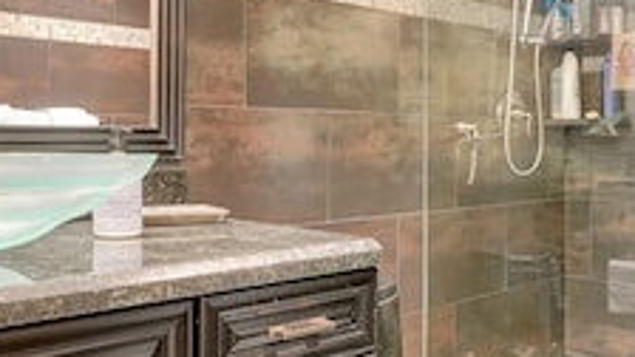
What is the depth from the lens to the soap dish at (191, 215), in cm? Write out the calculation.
Edges: (142, 217), (230, 213)
True size across the line of sight ~ 18.5 cm
Size in the image = sqrt((230 - 142)**2 + (217 - 213)**2) = 88 px
Focal length ~ 730 px
Distance = focal length * true size / size in the image = 730 * 18.5 / 88 = 153.5 cm
